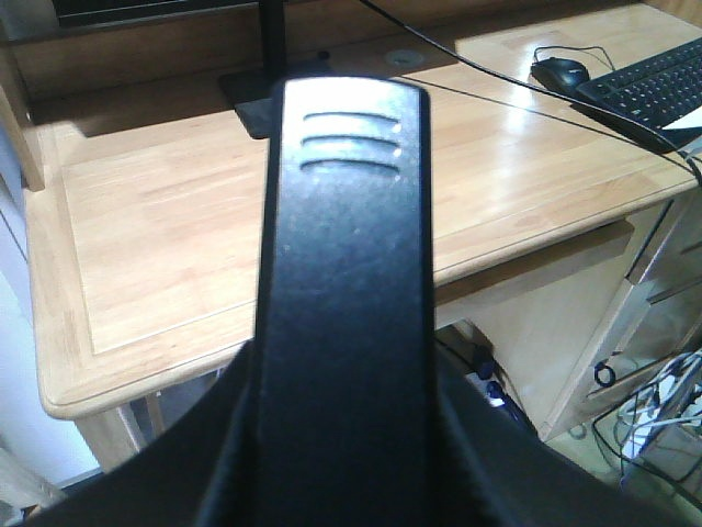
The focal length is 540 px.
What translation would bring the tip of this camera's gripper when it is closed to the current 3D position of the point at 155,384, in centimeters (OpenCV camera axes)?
(-14.9, 9.0, 32.4)

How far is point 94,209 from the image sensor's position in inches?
23.69

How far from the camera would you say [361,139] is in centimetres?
10.7

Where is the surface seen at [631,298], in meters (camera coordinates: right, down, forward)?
(0.479, 0.097, 0.887)

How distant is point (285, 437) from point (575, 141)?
0.730 meters

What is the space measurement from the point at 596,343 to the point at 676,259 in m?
0.205

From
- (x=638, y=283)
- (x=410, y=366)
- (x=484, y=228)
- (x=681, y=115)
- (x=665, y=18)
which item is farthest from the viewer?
(x=665, y=18)

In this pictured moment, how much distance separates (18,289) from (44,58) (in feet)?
1.046

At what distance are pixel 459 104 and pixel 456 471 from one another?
75.8 cm

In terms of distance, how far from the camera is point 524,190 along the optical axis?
64.0 cm

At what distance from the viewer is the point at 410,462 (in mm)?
87

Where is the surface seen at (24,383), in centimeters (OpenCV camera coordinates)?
(-45.2, 21.0, 78.8)

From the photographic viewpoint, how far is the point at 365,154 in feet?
0.346

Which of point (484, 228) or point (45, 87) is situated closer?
point (484, 228)

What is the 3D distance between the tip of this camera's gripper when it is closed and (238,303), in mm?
393

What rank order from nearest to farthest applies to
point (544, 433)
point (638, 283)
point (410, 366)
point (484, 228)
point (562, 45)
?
point (410, 366) → point (484, 228) → point (638, 283) → point (562, 45) → point (544, 433)

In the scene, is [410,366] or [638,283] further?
[638,283]

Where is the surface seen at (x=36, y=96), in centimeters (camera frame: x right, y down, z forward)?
(-42.7, -20.2, 77.4)

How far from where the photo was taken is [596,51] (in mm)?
931

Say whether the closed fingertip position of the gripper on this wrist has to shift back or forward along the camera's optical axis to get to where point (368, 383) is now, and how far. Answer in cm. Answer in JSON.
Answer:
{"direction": "back", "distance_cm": 2.9}

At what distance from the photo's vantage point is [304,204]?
0.101m

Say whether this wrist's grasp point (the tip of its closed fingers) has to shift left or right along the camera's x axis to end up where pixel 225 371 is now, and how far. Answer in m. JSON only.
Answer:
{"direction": "left", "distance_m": 0.022}

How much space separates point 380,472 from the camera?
0.085m

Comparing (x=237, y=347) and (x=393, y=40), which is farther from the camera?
(x=393, y=40)

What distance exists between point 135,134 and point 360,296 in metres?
0.695

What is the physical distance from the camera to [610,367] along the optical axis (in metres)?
1.063

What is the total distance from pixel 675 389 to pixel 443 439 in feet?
4.316
